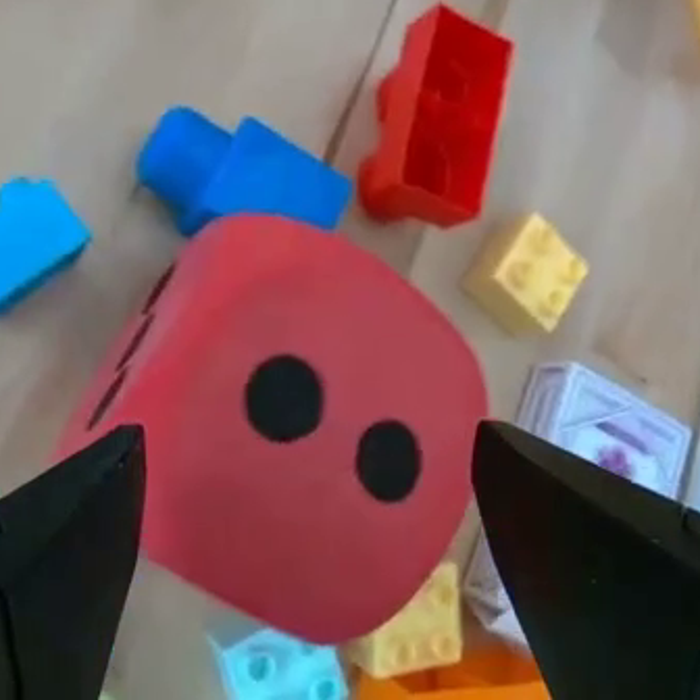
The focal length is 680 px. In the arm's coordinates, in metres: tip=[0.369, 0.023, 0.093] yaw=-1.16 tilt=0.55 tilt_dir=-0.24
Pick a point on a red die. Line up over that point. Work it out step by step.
Red die: pixel (301, 451)
Where the gripper would land: (258, 438)
Gap right in the image ~ 0.009 m
Gap up in the image ~ -0.003 m
Image right, in the arm's axes = (cos(yaw), sin(yaw)) = (cos(-1.16), sin(-1.16)) = (0.399, -0.917)
Image up, in the arm's axes = (-sin(yaw), cos(yaw)) = (0.917, 0.399)
Move = gap right * image right + gap up * image up = 0.009 * (0.399, -0.917) + (-0.003) * (0.917, 0.399) = (0.001, -0.009) m
New position = tip + move = (0.369, 0.023) + (0.001, -0.009) = (0.370, 0.014) m
Distance to move = sqrt(0.001**2 + (-0.009)**2) = 0.009 m
Lined up already (within 0.02 m)? 0.009 < 0.02, so yes
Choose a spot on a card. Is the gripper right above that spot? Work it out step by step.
Card: pixel (603, 434)
Where the gripper would land: (258, 438)
Gap right in the image ~ 0.157 m
Gap up in the image ~ -0.008 m
Image right, in the arm's axes = (cos(yaw), sin(yaw)) = (cos(-1.16), sin(-1.16)) = (0.399, -0.917)
Image up, in the arm's axes = (-sin(yaw), cos(yaw)) = (0.917, 0.399)
Move = gap right * image right + gap up * image up = 0.157 * (0.399, -0.917) + (-0.008) * (0.917, 0.399) = (0.055, -0.147) m
New position = tip + move = (0.369, 0.023) + (0.055, -0.147) = (0.424, -0.124) m
Distance to move = sqrt(0.055**2 + (-0.147)**2) = 0.157 m
Lined up (within 0.02 m)? 0.157 >= 0.02, so no
